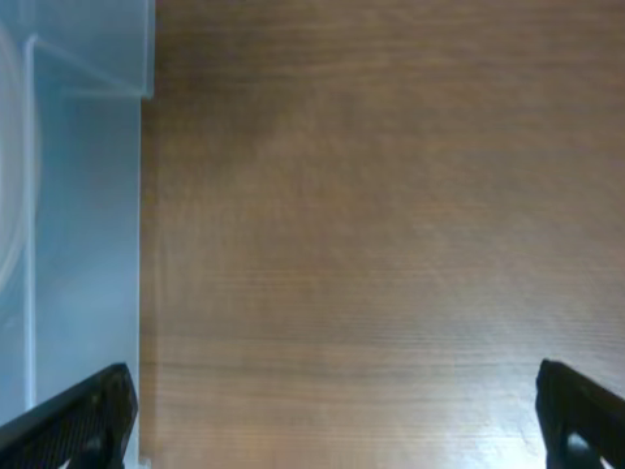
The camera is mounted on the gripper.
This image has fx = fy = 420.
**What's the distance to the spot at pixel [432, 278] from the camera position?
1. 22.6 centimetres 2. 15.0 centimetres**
1. 22.6 centimetres

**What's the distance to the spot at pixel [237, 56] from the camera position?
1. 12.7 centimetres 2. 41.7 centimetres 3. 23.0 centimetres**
3. 23.0 centimetres

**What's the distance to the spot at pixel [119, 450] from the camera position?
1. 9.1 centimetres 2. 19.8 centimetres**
1. 9.1 centimetres

